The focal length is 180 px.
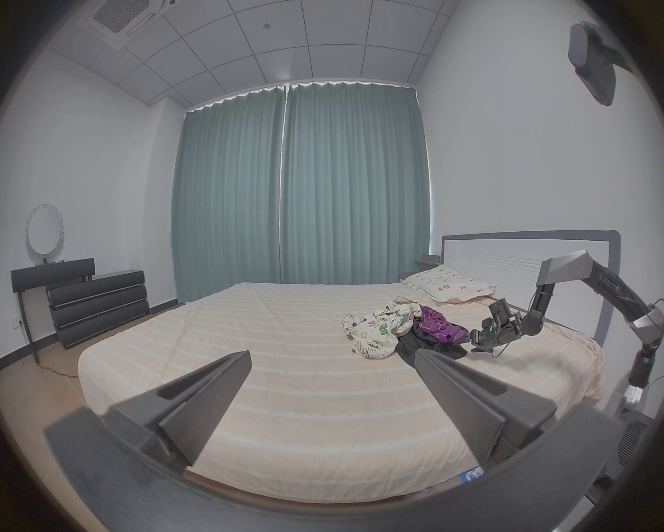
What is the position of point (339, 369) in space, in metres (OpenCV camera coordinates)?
(0.024, 0.304, 0.484)

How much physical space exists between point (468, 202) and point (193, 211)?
9.818 ft

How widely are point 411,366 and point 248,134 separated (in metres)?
2.654

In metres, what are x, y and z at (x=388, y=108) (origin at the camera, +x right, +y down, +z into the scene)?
(0.708, -1.944, 1.719)

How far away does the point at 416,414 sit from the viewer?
0.298 metres

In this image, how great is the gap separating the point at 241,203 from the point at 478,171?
7.663 feet

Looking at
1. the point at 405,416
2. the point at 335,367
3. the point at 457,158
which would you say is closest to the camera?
the point at 405,416

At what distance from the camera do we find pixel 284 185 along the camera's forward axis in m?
1.873

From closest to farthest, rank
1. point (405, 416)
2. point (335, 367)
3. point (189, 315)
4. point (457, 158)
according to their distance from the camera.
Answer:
point (405, 416)
point (335, 367)
point (189, 315)
point (457, 158)

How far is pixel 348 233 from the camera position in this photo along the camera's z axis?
1928 millimetres

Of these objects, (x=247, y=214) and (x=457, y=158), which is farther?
(x=247, y=214)

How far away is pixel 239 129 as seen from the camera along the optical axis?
1.789 m

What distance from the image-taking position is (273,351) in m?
0.568

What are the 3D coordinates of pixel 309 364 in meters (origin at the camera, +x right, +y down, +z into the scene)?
(-0.066, 0.301, 0.505)

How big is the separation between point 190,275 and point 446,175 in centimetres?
326.4

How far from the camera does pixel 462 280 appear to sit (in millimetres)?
1069

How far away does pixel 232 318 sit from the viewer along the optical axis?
0.808 m

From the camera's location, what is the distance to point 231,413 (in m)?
0.293

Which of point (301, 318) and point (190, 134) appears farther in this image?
point (190, 134)

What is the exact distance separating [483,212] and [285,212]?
184.8 centimetres

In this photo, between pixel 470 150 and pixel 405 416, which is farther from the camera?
pixel 470 150

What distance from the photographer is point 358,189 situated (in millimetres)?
1863

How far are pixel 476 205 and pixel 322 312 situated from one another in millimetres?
1363
